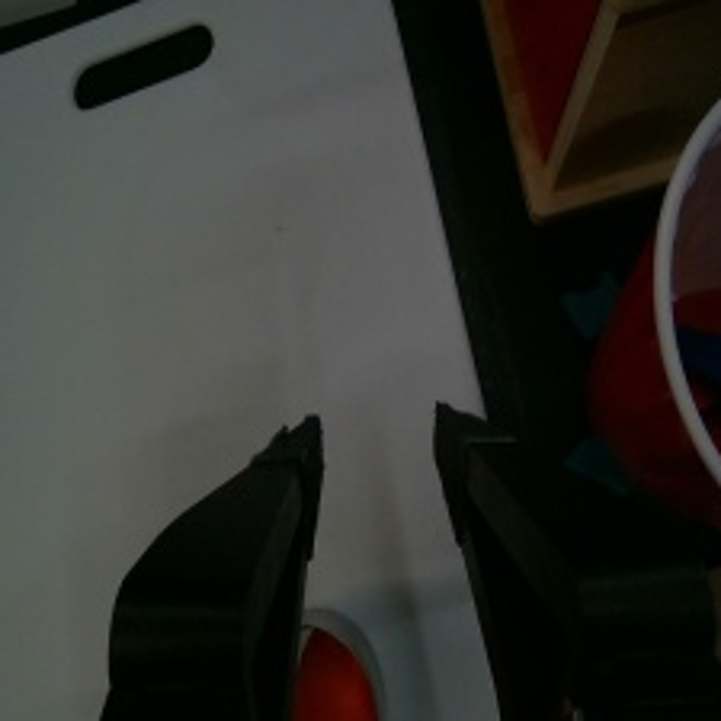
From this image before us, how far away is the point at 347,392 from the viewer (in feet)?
0.71

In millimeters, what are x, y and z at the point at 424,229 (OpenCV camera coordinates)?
(29, -44, 228)

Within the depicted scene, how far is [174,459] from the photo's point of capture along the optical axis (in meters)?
0.22

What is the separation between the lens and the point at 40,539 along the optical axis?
219mm

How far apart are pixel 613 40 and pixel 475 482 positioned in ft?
0.38

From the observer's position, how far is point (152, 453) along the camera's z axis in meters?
0.22

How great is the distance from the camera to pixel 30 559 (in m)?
0.22

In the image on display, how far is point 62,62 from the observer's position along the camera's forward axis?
0.868ft

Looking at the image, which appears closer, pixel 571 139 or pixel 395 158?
pixel 571 139

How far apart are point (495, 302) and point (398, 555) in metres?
0.09

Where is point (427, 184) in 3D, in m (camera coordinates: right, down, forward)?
(0.031, -0.060, 0.231)

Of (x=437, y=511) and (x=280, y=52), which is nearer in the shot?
(x=437, y=511)

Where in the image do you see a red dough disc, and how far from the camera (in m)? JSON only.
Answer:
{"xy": [325, 709], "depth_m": 0.170}

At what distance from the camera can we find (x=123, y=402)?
226mm

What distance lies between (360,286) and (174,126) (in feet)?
0.38

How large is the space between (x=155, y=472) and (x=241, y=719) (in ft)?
0.55

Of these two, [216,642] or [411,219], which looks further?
[411,219]

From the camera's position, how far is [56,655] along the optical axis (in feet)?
0.68
